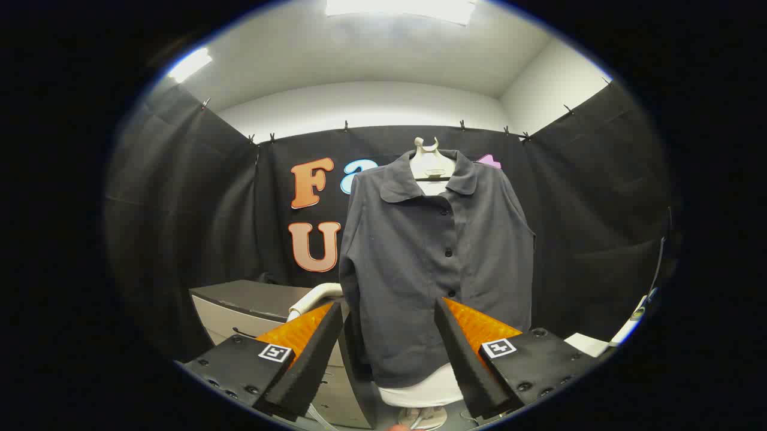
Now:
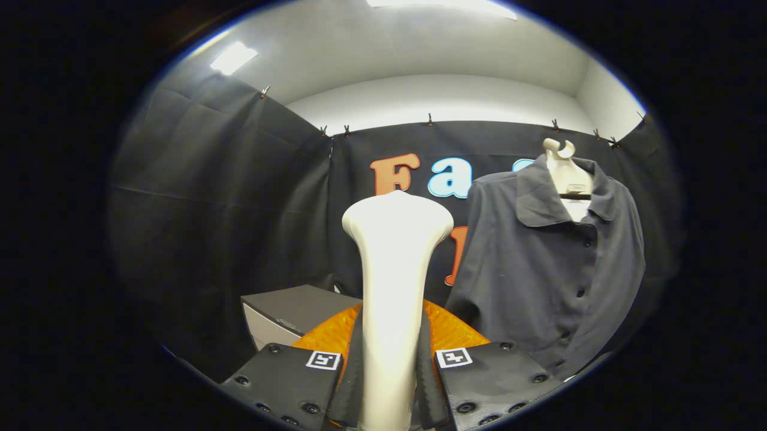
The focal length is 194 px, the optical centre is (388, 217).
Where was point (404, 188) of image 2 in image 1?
[319, 188]
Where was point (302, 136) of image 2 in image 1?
[231, 144]
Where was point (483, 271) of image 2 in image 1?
[358, 239]
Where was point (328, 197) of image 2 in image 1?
[254, 200]
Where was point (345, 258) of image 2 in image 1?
[273, 255]
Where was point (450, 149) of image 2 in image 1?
[361, 152]
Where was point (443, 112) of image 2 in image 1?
[361, 118]
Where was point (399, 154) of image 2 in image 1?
[316, 159]
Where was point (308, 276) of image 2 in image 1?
[244, 276]
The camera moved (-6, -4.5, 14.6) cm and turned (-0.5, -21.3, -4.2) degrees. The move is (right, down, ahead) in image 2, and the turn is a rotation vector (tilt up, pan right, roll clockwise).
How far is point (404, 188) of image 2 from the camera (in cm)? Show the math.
Same point in image 1: (319, 188)
Lens distortion: small
Corrected for the turn = (319, 188) rotated by (0.5, 21.3, 4.2) degrees = (396, 186)
Parallax in x = 396 - 404 = -8 px, too small to triangulate
Depth by eye ≈ 103.4 cm
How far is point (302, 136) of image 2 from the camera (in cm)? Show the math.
Same point in image 1: (231, 144)
Lens distortion: too large to triangulate
Depth by eye ≈ 92.5 cm
